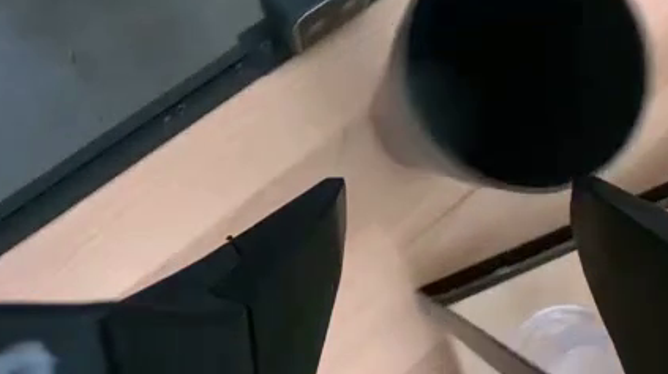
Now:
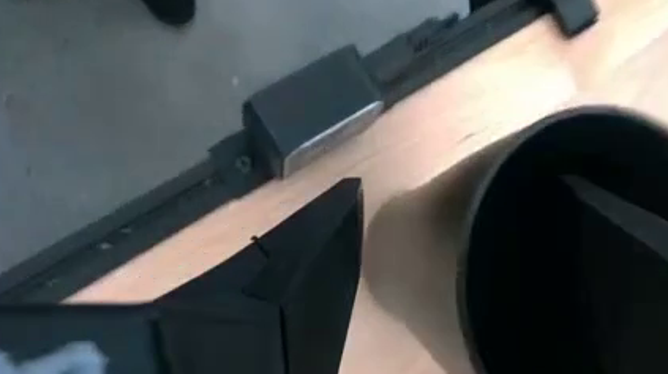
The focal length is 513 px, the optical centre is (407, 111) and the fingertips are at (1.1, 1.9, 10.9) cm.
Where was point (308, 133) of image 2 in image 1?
[311, 3]
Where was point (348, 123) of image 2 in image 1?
out of view
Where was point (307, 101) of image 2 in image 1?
out of view
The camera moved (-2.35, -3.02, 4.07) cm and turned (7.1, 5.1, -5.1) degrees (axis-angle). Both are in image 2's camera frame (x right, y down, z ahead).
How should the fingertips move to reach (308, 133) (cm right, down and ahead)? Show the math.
Match in image 1: (311, 3)
Lens distortion: small
Without the rotation = (311, 3) rotated by (-7.1, -5.1, 5.1) degrees = (272, 56)
Shift in y = 56 - 133 = -77 px
Pixels from centre = 56 - 111 = -55 px
Depth = (focal length * move down - pixels from centre * move ahead) / shift = (513 * (-3.02) - (-55) * 4.07) / (-77) = (-1549.26 - (-223.85)) / (-77) = -1325.41 / (-77) = 17.2 cm
Right of the camera = (x - centre x) * depth / focal length = (308 - 407) * 17.2 / 513 = -3.3 cm
Down from the camera = (y - centre y) * depth / focal length = (133 - 111) * 17.2 / 513 = 0.7 cm
Offset = (right, down, depth) - fingertips = (-3.3, 0.7, 17.2) - (1.1, 1.9, 10.9) = (-4.4, -1.2, 6.3) cm
Between the fingers? no
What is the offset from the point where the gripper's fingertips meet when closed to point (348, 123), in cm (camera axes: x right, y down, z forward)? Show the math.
Match in image 1: out of view, so can't triangulate
Estimated depth ~ 18.0 cm
Right of the camera = (x - centre x) * depth / focal length = (348 - 407) * 18.0 / 513 = -2.1 cm
Down from the camera = (y - centre y) * depth / focal length = (123 - 111) * 18.0 / 513 = 0.4 cm
Offset = (right, down, depth) - fingertips = (-2.1, 0.4, 18.0) - (1.1, 1.9, 10.9) = (-3.2, -1.5, 7.1) cm
Between the fingers? no
